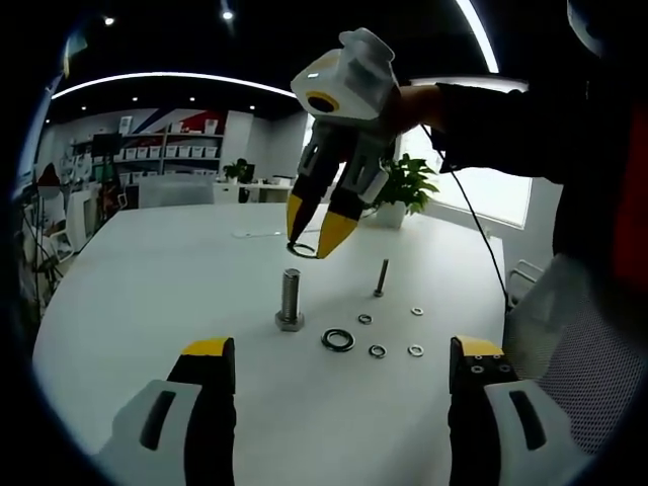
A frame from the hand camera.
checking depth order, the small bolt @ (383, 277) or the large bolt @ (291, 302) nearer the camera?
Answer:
The large bolt
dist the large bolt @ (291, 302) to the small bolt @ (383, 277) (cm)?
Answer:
Approximately 16.3 cm
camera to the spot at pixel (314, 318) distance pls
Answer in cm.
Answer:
Approximately 25.7 cm
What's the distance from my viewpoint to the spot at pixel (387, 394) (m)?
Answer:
Approximately 0.155 m
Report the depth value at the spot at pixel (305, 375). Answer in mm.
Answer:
Approximately 168 mm
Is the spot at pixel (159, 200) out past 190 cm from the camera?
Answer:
No
